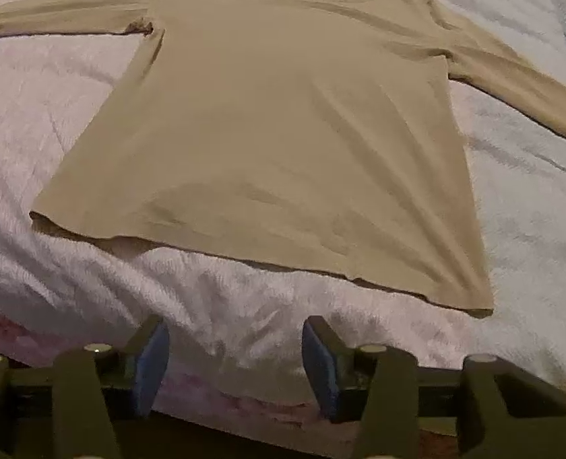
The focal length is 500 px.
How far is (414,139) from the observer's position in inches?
20.41

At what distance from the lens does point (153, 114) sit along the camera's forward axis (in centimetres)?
51.0

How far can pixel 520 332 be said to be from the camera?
0.421 meters

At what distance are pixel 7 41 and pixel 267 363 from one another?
0.535 meters

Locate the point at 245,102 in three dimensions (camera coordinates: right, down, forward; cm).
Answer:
(-4.0, -13.7, 52.7)

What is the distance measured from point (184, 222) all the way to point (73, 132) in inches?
6.76

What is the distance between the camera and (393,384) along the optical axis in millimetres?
90

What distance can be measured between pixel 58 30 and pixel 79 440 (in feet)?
2.115

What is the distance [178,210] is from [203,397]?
0.707 feet

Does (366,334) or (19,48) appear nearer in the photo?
(366,334)

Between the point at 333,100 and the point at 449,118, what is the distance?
5.35 inches

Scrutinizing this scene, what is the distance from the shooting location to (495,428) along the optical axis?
7.0 centimetres

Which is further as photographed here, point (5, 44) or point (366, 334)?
point (5, 44)

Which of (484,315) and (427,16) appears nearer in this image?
(484,315)

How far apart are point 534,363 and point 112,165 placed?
1.464 feet

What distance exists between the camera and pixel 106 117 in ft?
1.646

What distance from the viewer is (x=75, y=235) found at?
43.3 centimetres

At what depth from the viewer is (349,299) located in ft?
1.387

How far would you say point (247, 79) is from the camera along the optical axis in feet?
1.784

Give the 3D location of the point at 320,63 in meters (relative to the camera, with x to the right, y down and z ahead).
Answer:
(0.046, -0.194, 0.563)

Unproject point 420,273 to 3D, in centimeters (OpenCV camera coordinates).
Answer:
(12.7, 4.1, 44.5)
